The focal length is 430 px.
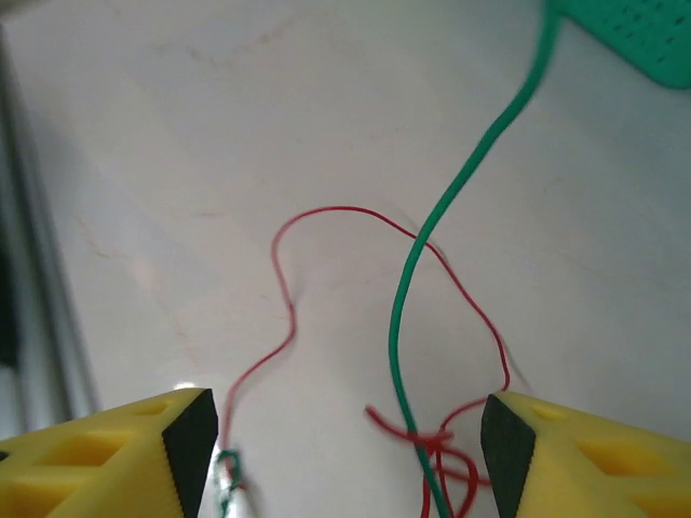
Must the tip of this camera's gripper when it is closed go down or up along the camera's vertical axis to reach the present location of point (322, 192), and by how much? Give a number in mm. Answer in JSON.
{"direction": "up", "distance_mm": 73}

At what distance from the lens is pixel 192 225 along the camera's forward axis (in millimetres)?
259

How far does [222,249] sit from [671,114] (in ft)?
0.884

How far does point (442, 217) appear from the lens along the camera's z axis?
236mm

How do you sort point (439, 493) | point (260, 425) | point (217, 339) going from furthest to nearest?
point (217, 339), point (260, 425), point (439, 493)

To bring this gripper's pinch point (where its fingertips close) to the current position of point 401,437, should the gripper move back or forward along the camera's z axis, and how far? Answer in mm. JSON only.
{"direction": "forward", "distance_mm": 99}

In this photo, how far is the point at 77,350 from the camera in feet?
0.776

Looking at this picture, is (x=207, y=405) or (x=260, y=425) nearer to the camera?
(x=207, y=405)

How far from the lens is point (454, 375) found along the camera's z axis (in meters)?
0.201

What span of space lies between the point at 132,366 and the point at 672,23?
13.03 inches

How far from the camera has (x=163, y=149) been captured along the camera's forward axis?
11.39 inches

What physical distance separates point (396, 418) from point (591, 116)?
8.13 inches

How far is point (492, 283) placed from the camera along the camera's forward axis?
21.6cm

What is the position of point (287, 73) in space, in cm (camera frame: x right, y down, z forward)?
(-4.0, -13.2, 30.1)

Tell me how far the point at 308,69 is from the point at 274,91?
2.9cm

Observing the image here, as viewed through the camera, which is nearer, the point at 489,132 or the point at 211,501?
the point at 211,501

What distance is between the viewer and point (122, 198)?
10.90 inches

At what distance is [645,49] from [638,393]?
0.190 meters

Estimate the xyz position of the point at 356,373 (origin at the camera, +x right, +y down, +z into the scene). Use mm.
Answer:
(7, 56, 208)

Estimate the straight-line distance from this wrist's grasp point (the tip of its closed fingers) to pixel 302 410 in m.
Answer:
0.119

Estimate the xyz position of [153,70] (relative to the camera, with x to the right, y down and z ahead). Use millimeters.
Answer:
(-146, -146, 325)

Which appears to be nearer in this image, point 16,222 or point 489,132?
point 489,132

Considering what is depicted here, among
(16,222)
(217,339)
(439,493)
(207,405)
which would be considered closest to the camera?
(207,405)

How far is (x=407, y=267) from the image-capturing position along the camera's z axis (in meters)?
0.227

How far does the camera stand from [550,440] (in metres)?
0.068

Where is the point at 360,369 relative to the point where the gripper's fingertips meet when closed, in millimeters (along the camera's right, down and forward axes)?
(7, 21, 114)

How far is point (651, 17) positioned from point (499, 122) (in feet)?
0.288
